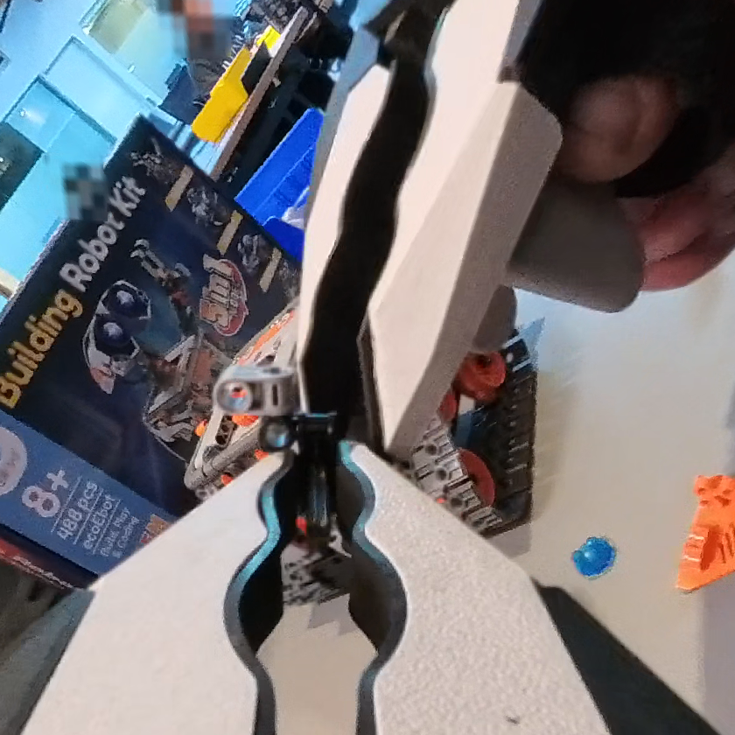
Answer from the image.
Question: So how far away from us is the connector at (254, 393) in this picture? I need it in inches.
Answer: 5.3 in.

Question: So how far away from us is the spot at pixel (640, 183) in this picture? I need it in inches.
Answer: 6.5 in.

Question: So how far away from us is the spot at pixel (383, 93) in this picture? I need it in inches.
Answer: 7.1 in.

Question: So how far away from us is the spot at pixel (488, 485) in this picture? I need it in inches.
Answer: 12.8 in.

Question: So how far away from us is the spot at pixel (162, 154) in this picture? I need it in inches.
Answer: 21.8 in.

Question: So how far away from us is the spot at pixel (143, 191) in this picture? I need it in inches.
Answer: 20.8 in.

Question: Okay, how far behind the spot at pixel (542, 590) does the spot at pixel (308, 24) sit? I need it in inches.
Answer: 120.5 in.

